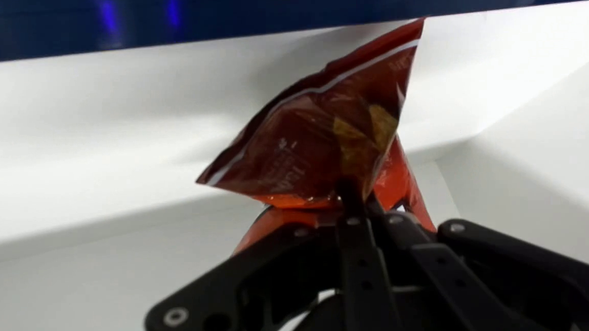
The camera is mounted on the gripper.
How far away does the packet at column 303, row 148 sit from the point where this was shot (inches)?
5.7 in.

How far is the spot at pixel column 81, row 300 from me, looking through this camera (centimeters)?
The camera is 39.7 cm from the spot at pixel column 81, row 300.

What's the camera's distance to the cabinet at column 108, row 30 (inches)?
Estimated at 6.1 in.

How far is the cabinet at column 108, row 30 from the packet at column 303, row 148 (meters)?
About 0.096 m.

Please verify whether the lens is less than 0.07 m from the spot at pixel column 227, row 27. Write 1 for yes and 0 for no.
0

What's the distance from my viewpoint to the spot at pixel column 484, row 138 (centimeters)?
Estimated at 46.0 cm.

